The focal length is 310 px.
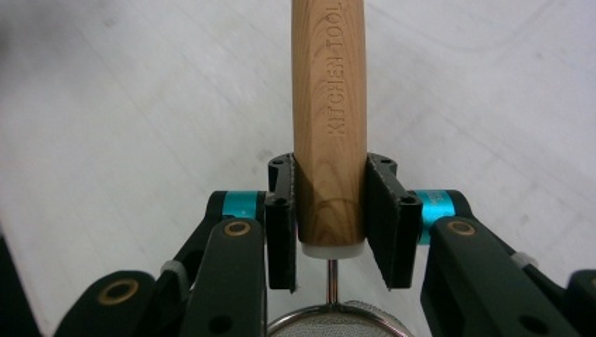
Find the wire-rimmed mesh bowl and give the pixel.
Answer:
[338, 323]

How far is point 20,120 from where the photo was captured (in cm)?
23.3

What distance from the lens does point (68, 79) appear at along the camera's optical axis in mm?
233

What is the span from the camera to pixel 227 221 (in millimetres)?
74

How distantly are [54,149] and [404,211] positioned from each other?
9.62 inches

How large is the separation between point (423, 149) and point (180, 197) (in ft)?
0.447

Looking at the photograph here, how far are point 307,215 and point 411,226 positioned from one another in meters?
0.035

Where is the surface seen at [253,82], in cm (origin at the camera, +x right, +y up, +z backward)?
(-2.7, 5.4, -18.9)

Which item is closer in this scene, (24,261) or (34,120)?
(24,261)

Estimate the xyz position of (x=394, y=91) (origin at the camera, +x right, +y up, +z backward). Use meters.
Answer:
(0.053, 0.042, -0.165)

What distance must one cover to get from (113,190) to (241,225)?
0.514 feet

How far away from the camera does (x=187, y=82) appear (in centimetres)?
20.2

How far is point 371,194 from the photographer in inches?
3.74

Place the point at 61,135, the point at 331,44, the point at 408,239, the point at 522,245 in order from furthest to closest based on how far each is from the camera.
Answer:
the point at 61,135, the point at 522,245, the point at 331,44, the point at 408,239

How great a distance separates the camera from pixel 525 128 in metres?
0.144

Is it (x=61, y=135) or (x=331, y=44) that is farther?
(x=61, y=135)

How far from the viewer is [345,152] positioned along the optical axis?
97 millimetres

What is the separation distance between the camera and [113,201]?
0.619ft
